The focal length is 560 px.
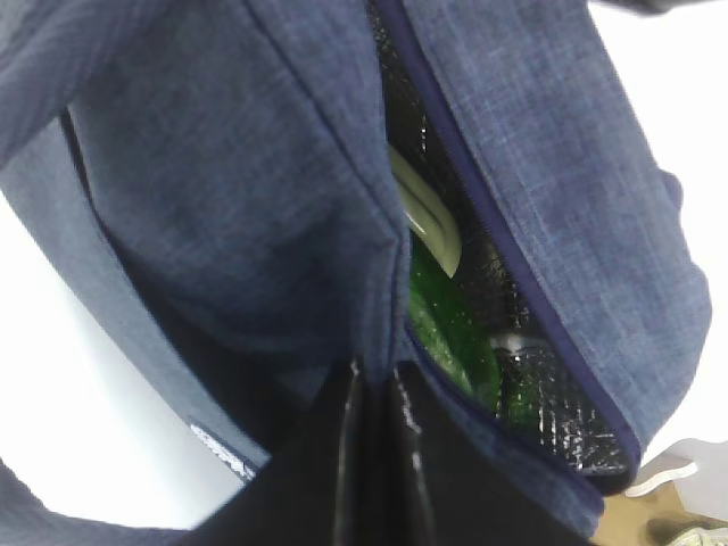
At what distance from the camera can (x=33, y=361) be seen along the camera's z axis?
212 millimetres

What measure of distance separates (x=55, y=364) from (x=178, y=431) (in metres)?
0.054

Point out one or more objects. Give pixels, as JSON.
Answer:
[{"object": "lunch box", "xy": [431, 220]}, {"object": "green cucumber", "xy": [449, 330]}]

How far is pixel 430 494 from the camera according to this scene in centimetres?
7.1

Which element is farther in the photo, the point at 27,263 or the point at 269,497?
the point at 27,263

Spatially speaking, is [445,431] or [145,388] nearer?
[445,431]

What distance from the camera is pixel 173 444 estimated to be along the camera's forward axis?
0.749 feet

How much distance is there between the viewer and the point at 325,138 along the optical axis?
0.102 m

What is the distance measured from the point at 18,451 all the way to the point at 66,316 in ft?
0.165

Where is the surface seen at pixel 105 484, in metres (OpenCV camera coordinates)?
(-0.099, 0.088, 0.216)

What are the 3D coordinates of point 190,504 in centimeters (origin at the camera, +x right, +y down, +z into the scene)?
(-7.0, 10.1, 22.8)

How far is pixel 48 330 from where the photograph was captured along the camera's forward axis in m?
0.216

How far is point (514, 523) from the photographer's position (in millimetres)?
64

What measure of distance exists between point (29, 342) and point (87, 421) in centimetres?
3.7

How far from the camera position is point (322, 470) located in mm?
77

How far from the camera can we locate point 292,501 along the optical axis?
0.228ft

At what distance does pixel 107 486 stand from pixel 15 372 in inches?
2.17
